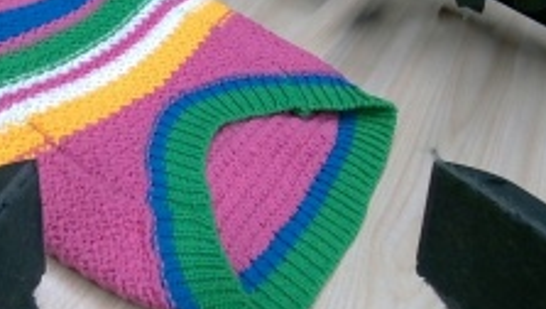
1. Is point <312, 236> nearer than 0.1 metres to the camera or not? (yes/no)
no
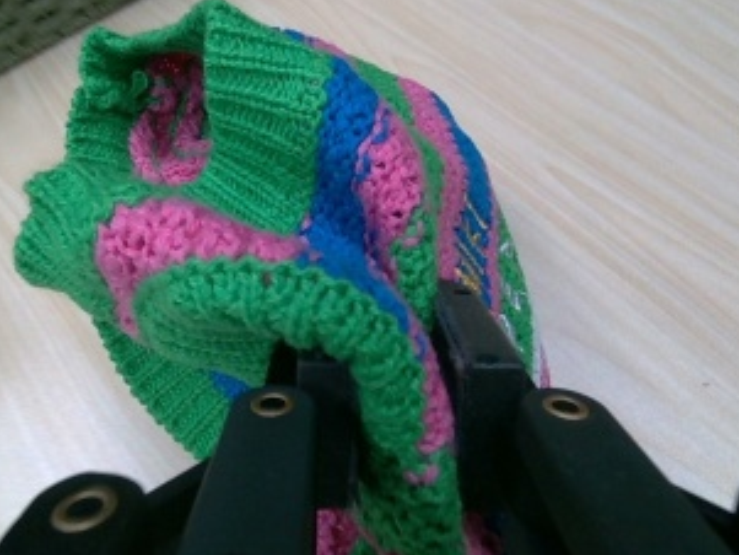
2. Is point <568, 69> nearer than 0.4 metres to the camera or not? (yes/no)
yes
